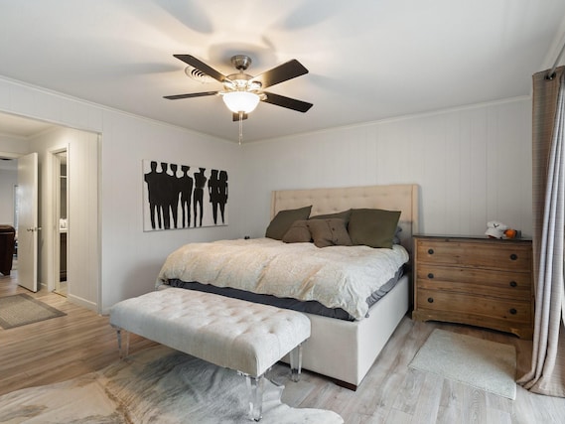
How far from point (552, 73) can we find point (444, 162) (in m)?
1.72

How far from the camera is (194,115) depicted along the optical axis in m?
3.83

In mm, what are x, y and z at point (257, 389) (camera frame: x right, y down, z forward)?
(-140, 998, 1730)

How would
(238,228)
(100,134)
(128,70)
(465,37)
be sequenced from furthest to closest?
(238,228) > (100,134) > (128,70) > (465,37)

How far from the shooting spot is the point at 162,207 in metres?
4.09

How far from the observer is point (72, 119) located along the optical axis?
3.22 meters

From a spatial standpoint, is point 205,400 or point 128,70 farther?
point 128,70

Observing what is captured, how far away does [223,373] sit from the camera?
7.32 ft

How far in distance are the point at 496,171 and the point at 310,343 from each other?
2837 mm

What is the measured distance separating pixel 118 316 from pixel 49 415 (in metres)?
0.67

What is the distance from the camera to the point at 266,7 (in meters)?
1.80

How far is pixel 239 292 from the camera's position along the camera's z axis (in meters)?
2.53

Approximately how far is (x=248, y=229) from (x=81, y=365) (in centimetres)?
323

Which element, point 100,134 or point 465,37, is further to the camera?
point 100,134

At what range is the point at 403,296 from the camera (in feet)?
10.9

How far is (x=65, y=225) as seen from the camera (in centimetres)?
509

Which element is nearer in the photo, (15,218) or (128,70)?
(128,70)

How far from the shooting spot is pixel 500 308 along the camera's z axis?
3.00m

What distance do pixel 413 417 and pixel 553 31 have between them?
2.60m

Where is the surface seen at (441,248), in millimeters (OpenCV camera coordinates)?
(1660, 384, 3250)

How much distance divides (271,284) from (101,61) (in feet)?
7.23

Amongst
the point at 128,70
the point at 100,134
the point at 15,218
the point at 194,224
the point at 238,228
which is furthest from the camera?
the point at 15,218

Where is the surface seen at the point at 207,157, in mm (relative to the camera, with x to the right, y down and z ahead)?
(-1174, -848, 4768)
